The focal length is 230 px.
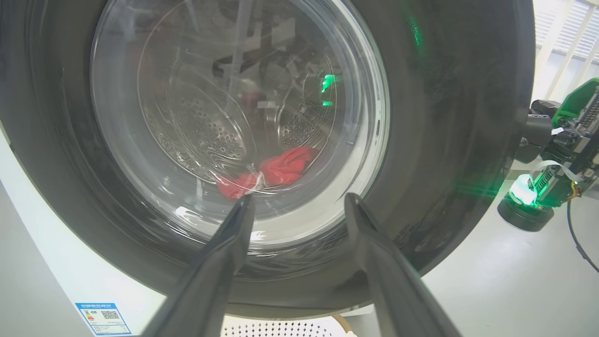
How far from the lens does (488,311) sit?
540 millimetres

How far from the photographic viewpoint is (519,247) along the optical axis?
0.743 m

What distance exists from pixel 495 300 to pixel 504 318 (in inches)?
1.99

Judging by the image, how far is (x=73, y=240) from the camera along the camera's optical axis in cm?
30.7

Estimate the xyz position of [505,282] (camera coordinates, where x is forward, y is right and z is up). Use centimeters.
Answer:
(61.8, 58.7, -33.9)

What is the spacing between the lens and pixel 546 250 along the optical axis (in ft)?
2.389

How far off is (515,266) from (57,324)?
1188mm

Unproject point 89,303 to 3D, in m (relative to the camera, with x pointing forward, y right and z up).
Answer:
(0.365, -0.353, -0.238)

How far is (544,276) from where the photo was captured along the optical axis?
0.636 m

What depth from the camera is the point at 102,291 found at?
1.170ft

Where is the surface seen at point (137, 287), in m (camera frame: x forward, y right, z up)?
(0.362, -0.262, -0.204)

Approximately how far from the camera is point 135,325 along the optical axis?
40.5 cm

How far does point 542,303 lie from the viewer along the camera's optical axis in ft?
1.824

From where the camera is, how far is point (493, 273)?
0.646m
